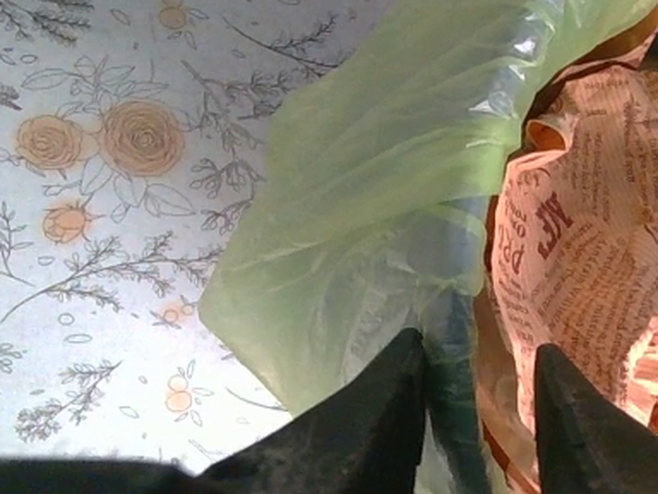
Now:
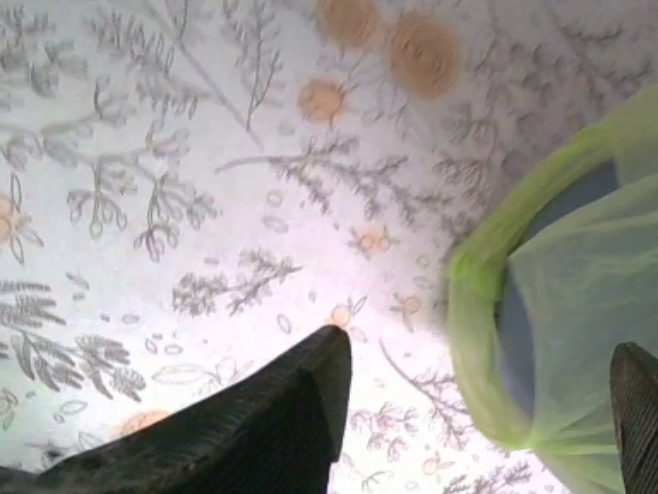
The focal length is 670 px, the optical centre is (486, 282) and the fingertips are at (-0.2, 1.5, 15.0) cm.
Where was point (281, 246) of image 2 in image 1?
[93, 353]
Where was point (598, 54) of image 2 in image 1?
[320, 50]
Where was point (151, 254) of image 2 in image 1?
out of view
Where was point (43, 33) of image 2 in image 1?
out of view
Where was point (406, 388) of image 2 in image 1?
[273, 414]
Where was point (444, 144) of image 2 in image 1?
[203, 202]
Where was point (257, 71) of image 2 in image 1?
out of view
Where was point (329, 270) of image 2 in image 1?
[148, 352]
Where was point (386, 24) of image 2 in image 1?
[91, 131]
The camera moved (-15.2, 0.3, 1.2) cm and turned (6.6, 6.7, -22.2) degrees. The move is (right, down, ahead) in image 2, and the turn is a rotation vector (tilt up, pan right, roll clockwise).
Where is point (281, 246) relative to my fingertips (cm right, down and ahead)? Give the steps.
Same point in image 1: (93, 353)
Lens distortion: small
Without the rotation = (93, 353) rotated by (-6.6, -6.7, 22.2) degrees = (-35, 255)
Shift in x = -35 − 281 = -316 px
Pixels from centre = -35 − 486 = -521 px
Depth = (focal length × move right − pixels from centre × move ahead) ÷ shift = (670 × (-15.2) − (-521) × 1.2) ÷ (-316) = (-10184 − (-625.2)) ÷ (-316) = -9558.8 ÷ (-316) = 30.2 cm
Right of the camera = (x − centre x) × depth ÷ focal length = (281 − 486) × 30.2 ÷ 670 = -9.2 cm
Down from the camera = (y − centre y) × depth ÷ focal length = (246 − 282) × 30.2 ÷ 670 = -1.6 cm
Offset = (right, down, depth) − fingertips = (-9.2, -1.6, 30.2) − (-0.2, 1.5, 15.0) = (-9.0, -3.1, 15.2) cm
Between the fingers? no
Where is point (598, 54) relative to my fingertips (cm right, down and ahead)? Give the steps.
Same point in image 1: (320, 50)
Lens distortion: small
Without the rotation = (320, 50) rotated by (-6.6, -6.7, 22.2) degrees = (330, 67)
Shift in x = 330 − 598 = -268 px
Pixels from centre = 330 − 486 = -156 px
Depth = (focal length × move right − pixels from centre × move ahead) ÷ shift = (670 × (-15.2) − (-156) × 1.2) ÷ (-268) = (-10184 − (-187.2)) ÷ (-268) = -9996.8 ÷ (-268) = 37.3 cm
Right of the camera = (x − centre x) × depth ÷ focal length = (598 − 486) × 37.3 ÷ 670 = 6.2 cm
Down from the camera = (y − centre y) × depth ÷ focal length = (54 − 282) × 37.3 ÷ 670 = -12.7 cm
Offset = (right, down, depth) − fingertips = (6.2, -12.7, 37.3) − (-0.2, 1.5, 15.0) = (6.4, -14.2, 22.3) cm
Between the fingers? no
